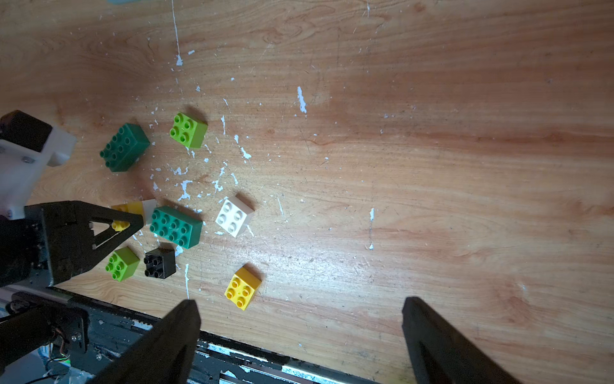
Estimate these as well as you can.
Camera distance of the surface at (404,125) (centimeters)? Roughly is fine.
around 21 cm
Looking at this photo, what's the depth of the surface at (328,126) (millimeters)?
around 234 mm
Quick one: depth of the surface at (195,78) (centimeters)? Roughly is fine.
around 27 cm
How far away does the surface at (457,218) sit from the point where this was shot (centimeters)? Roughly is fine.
around 21 cm
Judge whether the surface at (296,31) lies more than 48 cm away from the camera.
no
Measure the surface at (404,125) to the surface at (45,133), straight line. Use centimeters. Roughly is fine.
around 35 cm
